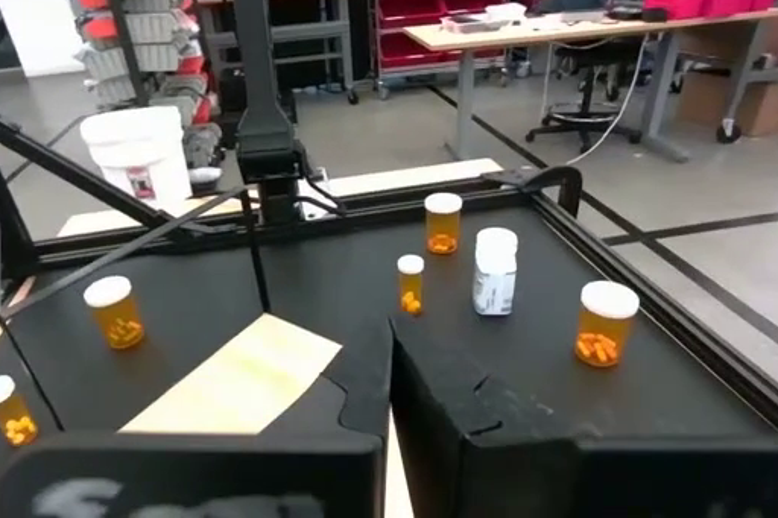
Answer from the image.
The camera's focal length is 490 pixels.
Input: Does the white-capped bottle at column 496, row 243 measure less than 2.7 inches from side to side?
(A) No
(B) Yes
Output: B
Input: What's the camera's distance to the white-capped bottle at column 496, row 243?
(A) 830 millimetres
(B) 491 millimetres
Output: B
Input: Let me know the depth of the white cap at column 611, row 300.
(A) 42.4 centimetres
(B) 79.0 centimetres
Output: A
